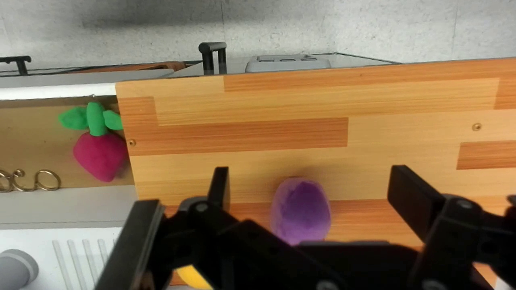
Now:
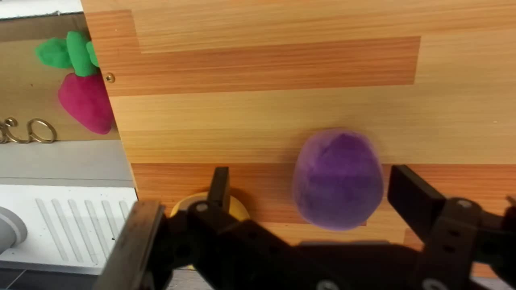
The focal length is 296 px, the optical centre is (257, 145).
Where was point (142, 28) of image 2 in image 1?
[161, 109]
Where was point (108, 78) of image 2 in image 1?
[131, 143]
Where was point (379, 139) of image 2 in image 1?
[328, 183]
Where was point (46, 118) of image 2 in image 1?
[53, 169]
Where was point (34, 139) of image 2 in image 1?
[39, 187]
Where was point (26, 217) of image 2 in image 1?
[39, 258]
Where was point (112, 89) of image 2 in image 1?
[133, 150]
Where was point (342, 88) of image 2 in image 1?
[301, 149]
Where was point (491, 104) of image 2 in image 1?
[396, 158]
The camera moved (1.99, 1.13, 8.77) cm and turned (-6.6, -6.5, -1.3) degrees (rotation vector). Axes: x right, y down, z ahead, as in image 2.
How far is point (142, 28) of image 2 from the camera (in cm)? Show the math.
Same point in image 1: (161, 109)
Lens distortion: small
Corrected for the turn = (161, 109) rotated by (6.6, 6.5, 1.3) degrees = (197, 74)
Shift in x = 197 - 142 = 55 px
Pixels from centre = 197 - 257 = -60 px
Depth = (focal length * move right - pixels from centre * move ahead) / shift = (296 * 1.99 - (-60) * 8.77) / 55 = (589.04 - (-526.2)) / 55 = 1115.24 / 55 = 20.3 cm
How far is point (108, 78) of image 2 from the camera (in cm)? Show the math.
Same point in image 1: (131, 143)
Lens distortion: small
Corrected for the turn = (131, 143) rotated by (6.6, 6.5, 1.3) degrees = (169, 107)
Shift in x = 169 - 108 = 61 px
Pixels from centre = 169 - 257 = -88 px
Depth = (focal length * move right - pixels from centre * move ahead) / shift = (296 * 1.99 - (-88) * 8.77) / 61 = (589.04 - (-771.76)) / 61 = 1360.8 / 61 = 22.3 cm
